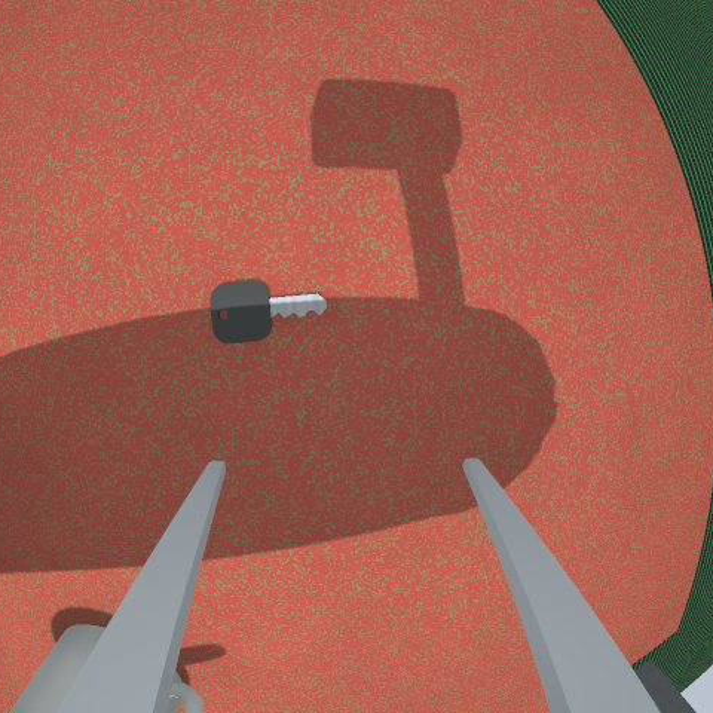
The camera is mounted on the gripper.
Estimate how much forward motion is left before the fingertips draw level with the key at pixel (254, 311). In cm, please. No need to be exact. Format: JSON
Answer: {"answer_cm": 4}
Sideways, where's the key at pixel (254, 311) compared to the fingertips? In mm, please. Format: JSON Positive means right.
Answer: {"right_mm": -34}
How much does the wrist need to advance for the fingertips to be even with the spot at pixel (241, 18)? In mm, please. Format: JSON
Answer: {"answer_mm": 81}
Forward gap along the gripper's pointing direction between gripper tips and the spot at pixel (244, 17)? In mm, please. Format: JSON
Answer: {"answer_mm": 81}
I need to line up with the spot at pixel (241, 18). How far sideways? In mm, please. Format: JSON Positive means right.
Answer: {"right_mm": -46}
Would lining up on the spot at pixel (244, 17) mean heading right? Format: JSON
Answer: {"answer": false}
